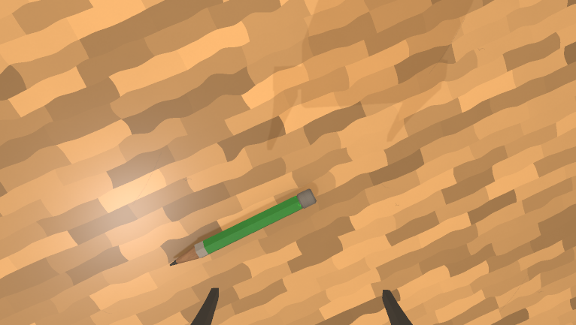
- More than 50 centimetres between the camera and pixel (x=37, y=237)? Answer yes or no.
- No.
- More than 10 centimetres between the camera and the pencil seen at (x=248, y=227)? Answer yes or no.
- Yes.
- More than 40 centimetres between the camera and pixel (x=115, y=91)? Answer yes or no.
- No.
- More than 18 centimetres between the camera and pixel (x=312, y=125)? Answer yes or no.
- Yes.
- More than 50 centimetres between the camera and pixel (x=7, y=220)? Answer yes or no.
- No.
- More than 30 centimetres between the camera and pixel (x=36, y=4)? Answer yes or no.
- No.
